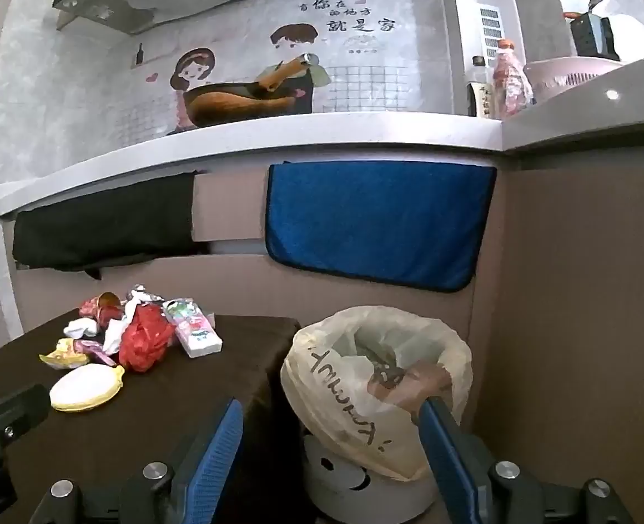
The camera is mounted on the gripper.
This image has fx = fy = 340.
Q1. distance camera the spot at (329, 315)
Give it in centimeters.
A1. The depth at the spot at (329, 315) is 60.9 cm.

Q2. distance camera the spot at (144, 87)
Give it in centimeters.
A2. The depth at the spot at (144, 87) is 113.9 cm.

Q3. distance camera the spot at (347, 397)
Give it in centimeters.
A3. The depth at the spot at (347, 397) is 33.2 cm.

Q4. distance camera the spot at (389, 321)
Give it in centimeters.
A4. The depth at the spot at (389, 321) is 52.2 cm.

